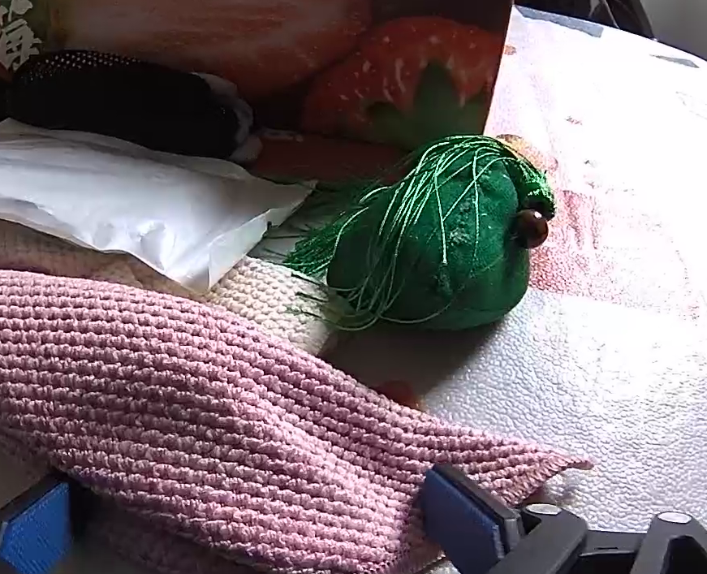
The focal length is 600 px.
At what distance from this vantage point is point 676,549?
0.081 m

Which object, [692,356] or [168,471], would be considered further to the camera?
[692,356]

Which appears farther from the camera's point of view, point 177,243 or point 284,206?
point 284,206

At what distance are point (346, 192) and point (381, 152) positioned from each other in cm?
4.0

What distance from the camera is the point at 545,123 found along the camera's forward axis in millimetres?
346

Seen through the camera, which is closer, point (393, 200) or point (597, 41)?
point (393, 200)

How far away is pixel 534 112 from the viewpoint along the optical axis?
1.165ft

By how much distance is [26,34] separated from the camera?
272 millimetres

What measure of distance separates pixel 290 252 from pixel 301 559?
0.135 metres

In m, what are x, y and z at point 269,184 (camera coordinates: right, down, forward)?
(-0.035, -0.044, 0.259)

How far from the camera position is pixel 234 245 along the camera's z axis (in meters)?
0.201

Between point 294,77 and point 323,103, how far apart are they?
0.062 feet

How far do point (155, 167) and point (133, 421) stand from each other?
0.149 meters

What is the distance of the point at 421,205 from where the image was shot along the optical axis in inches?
6.97

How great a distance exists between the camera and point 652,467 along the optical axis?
0.590 feet

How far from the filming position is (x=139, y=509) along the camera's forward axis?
0.375ft

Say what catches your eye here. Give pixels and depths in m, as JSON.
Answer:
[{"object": "long pink knitted scarf", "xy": [138, 384], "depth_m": 0.120}, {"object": "flat white plastic pouch", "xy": [89, 206], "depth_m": 0.194}]

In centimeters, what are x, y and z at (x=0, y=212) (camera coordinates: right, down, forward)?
(-11.8, -2.7, 17.9)
